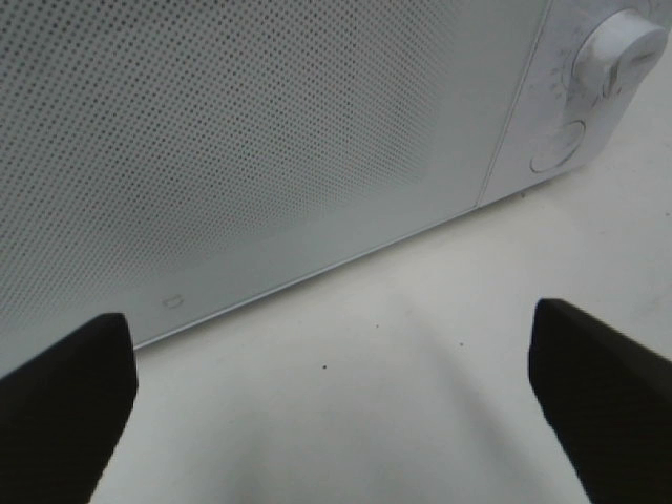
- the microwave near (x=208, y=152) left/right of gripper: Left.
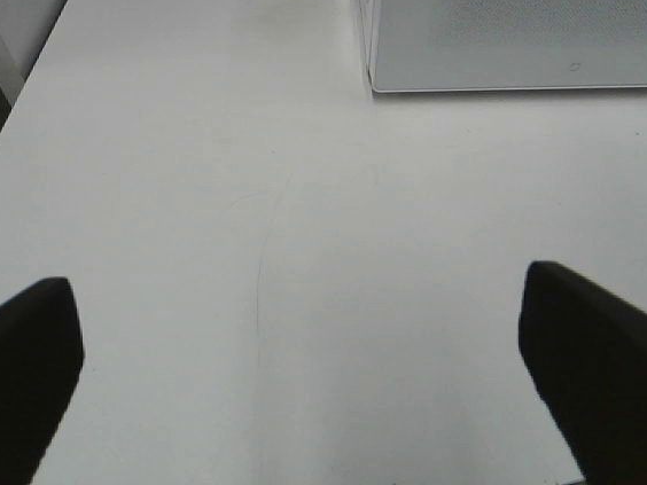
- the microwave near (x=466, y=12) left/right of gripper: Right.
